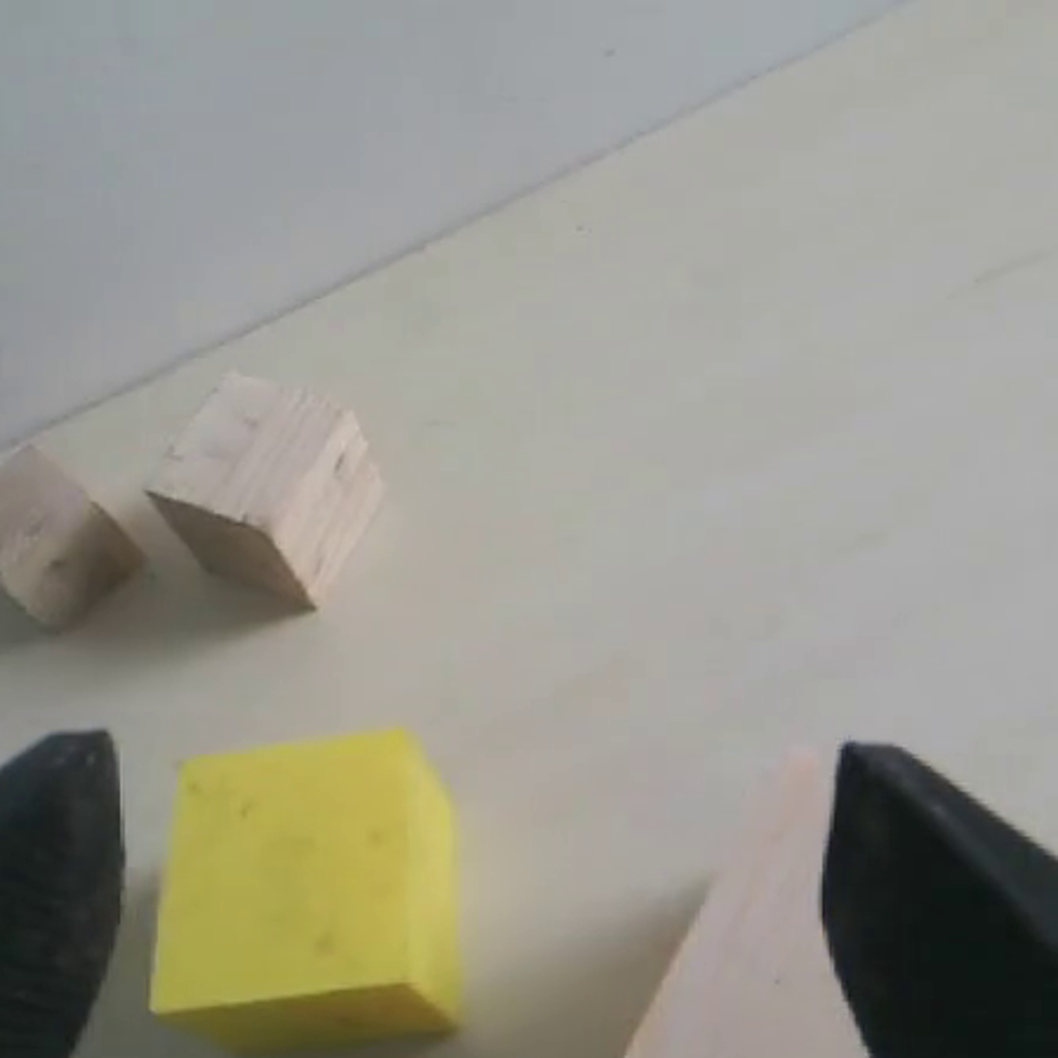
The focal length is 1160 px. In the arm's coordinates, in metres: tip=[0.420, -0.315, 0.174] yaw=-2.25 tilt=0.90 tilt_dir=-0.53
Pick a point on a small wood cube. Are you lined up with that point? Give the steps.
Small wood cube: at (267, 484)
Where the gripper would land if lowered straight down: (628, 1047)
Error right in the picture: about -0.099 m
Error up in the picture: about 0.154 m
Picture right, in the arm's axes = (cos(yaw), sin(yaw)) = (cos(-2.25), sin(-2.25)) = (-0.628, -0.778)
Picture up, in the arm's axes = (-sin(yaw), cos(yaw)) = (0.778, -0.628)
Move = error right * picture right + error up * picture up = -0.099 * (-0.628, -0.778) + 0.154 * (0.778, -0.628) = (0.182, -0.020) m
New position = tip + move = (0.420, -0.315) + (0.182, -0.020) = (0.602, -0.335) m
Length of the move = sqrt(0.182^2 + (-0.020)^2) = 0.183 m
Lined up (within 0.02 m)? 0.183 >= 0.02, so no
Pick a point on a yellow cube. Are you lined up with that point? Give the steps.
Yellow cube: at (307, 906)
Where the gripper would land if lowered straight down: (628, 1047)
Error right in the picture: about -0.069 m
Error up in the picture: about 0.024 m
Picture right, in the arm's axes = (cos(yaw), sin(yaw)) = (cos(-2.25), sin(-2.25)) = (-0.628, -0.778)
Picture up, in the arm's axes = (-sin(yaw), cos(yaw)) = (0.778, -0.628)
Move = error right * picture right + error up * picture up = -0.069 * (-0.628, -0.778) + 0.024 * (0.778, -0.628) = (0.062, 0.039) m
New position = tip + move = (0.420, -0.315) + (0.062, 0.039) = (0.482, -0.276) m
Length of the move = sqrt(0.062^2 + 0.039^2) = 0.073 m
Lined up (within 0.02 m)? 0.073 >= 0.02, so no
